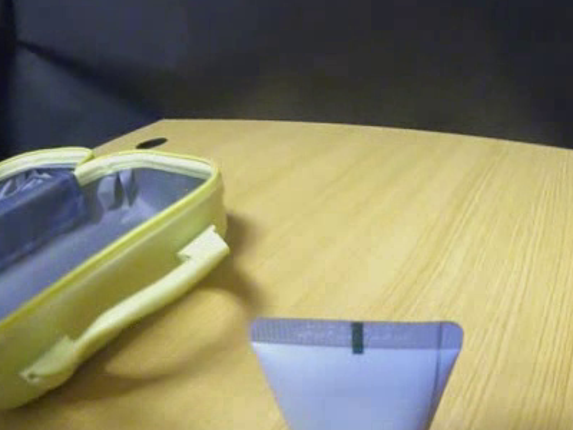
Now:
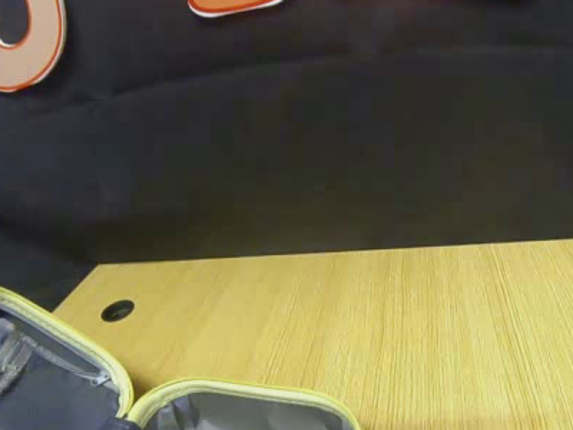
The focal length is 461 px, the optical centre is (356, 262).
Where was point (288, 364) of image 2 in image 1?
[243, 189]
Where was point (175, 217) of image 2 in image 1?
[221, 76]
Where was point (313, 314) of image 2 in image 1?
[294, 160]
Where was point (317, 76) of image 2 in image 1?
out of view
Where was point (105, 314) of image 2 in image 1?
[140, 151]
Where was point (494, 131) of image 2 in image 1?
[498, 6]
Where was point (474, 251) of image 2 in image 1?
[483, 141]
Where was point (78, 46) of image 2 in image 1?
out of view
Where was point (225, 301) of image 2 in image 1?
[234, 147]
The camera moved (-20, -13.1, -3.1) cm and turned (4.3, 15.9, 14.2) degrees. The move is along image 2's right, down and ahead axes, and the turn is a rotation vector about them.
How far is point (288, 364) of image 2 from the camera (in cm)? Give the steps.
Match in image 1: (243, 189)
Lens distortion: too large to triangulate
Depth ≈ 47.8 cm
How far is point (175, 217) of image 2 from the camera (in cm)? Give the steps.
Match in image 1: (221, 76)
Lens distortion: too large to triangulate
Depth ≈ 61.0 cm
